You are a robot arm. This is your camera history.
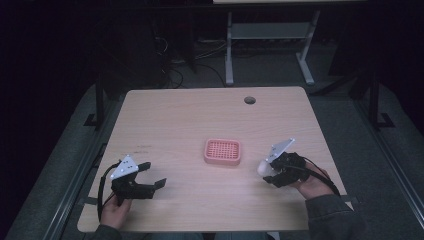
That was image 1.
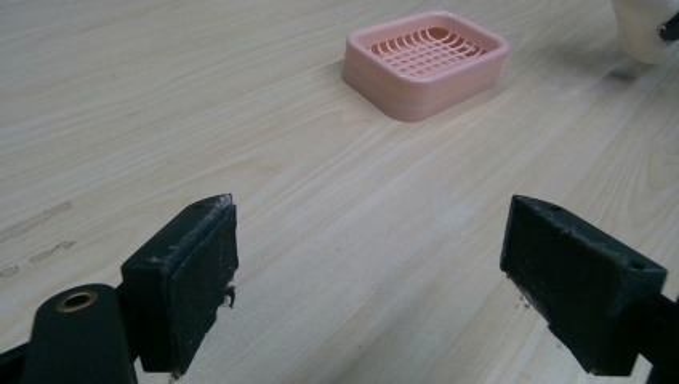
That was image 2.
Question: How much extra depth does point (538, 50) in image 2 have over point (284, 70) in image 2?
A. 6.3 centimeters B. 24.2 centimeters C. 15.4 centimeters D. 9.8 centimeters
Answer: A

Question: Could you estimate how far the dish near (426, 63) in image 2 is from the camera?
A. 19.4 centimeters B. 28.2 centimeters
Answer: B

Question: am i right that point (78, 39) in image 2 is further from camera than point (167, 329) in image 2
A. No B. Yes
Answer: B

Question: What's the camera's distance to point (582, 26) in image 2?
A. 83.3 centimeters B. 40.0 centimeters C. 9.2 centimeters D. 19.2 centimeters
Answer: B

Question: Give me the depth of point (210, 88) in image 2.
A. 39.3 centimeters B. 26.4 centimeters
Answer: B

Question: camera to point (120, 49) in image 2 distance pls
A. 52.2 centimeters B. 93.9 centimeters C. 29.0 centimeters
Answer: C

